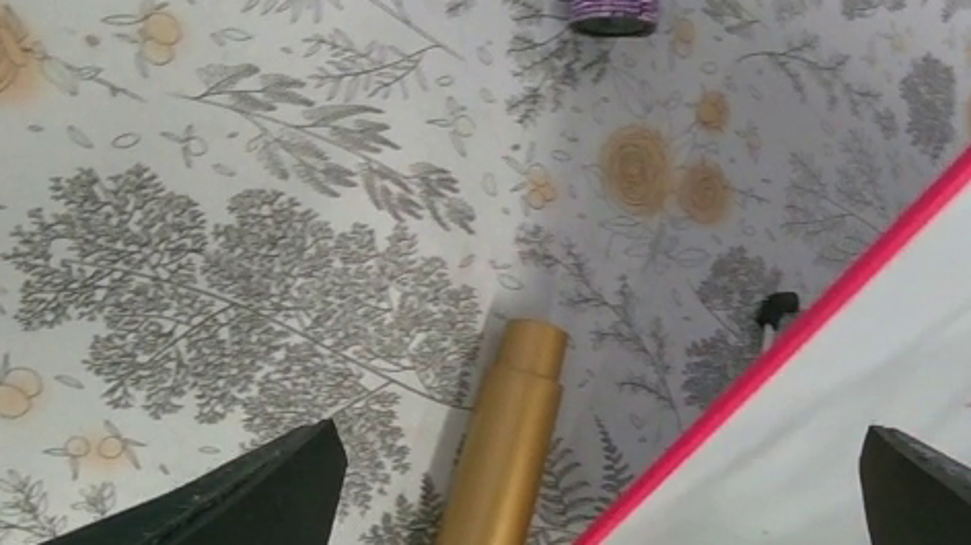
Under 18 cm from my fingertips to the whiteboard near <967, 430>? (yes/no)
no
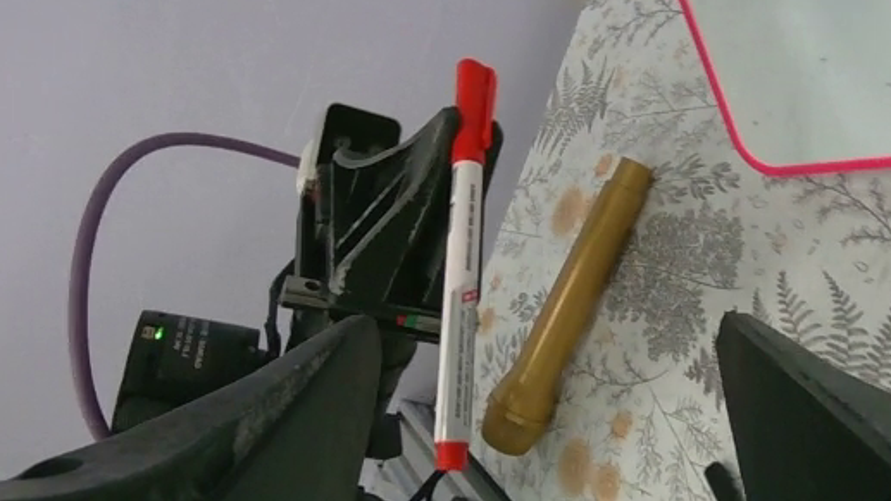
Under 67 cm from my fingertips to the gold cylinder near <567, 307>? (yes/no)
yes
